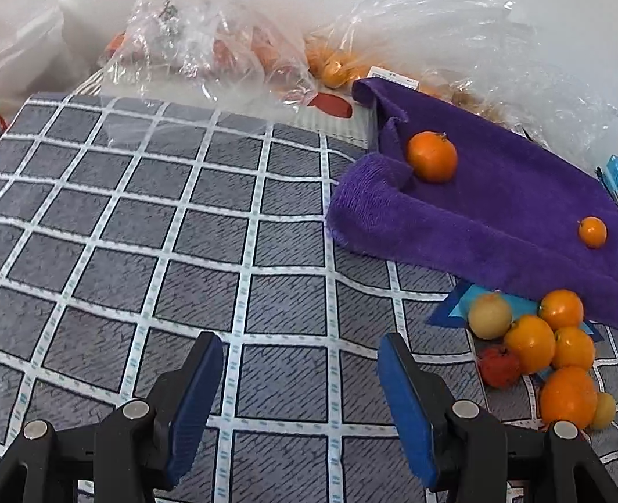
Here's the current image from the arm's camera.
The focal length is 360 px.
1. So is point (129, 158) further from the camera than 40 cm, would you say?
No.
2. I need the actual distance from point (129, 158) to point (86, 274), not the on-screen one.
Approximately 9.5 cm.
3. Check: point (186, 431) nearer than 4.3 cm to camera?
No.
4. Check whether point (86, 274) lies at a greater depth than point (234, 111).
No.
